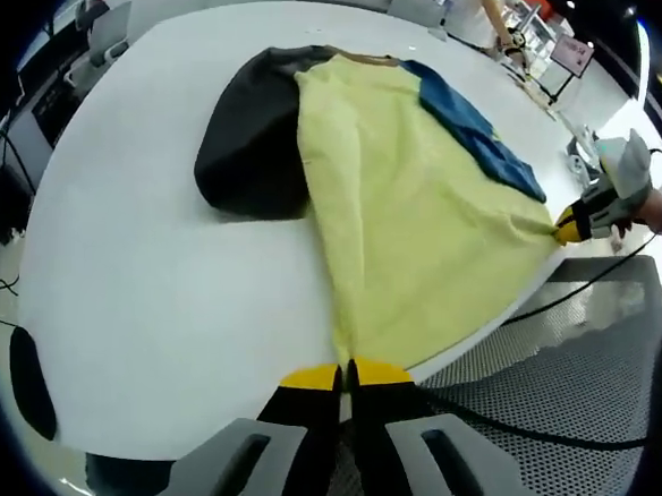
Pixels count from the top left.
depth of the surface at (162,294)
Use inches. Somewhere near 4.8 inches.
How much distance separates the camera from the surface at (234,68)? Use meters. Looks like 0.239 meters.
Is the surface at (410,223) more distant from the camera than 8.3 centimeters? yes
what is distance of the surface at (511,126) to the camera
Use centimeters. The depth is 35.9 centimeters.
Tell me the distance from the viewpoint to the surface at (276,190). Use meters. Approximately 0.156 meters.
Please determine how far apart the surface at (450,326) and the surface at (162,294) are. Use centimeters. Estimated: 19.5 centimeters.
